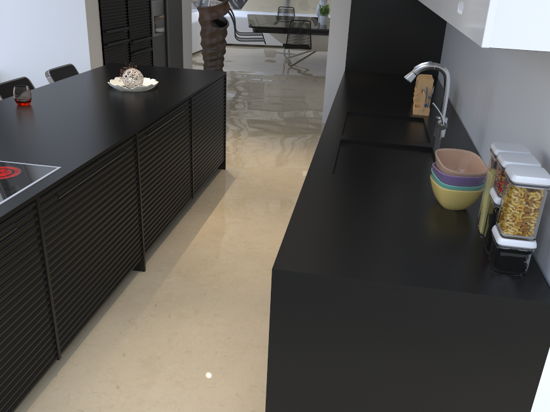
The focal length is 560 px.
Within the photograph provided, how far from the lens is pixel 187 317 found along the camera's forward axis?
289 cm

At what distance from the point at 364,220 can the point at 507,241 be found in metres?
0.52

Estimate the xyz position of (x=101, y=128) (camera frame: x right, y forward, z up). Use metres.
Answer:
(-0.91, 2.97, 0.41)

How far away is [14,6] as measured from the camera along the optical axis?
5300 mm

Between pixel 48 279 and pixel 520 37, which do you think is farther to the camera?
pixel 48 279

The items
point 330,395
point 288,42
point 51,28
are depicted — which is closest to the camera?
point 330,395

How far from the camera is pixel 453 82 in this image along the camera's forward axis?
3.99 meters

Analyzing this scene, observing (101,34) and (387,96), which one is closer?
(387,96)

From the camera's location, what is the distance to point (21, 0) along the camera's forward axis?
5.27 metres

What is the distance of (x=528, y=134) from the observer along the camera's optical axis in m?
2.05

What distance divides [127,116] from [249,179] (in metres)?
1.74

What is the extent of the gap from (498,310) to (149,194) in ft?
7.24

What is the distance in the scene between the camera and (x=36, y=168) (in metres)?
2.36

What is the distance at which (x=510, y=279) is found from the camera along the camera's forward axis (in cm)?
166

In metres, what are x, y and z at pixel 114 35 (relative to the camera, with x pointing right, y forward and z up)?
(-1.63, 5.78, 1.73)

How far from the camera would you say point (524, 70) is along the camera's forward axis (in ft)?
7.24

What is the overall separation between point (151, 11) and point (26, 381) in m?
5.31

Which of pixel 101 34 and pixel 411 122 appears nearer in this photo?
pixel 411 122

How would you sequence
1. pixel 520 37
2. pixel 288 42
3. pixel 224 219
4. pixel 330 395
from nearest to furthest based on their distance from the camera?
pixel 520 37, pixel 330 395, pixel 224 219, pixel 288 42

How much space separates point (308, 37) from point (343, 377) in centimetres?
878

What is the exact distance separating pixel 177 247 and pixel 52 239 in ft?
4.52

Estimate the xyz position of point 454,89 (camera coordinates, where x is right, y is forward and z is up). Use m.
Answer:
(1.25, 3.93, 0.82)

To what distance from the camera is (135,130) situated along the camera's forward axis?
2958 mm
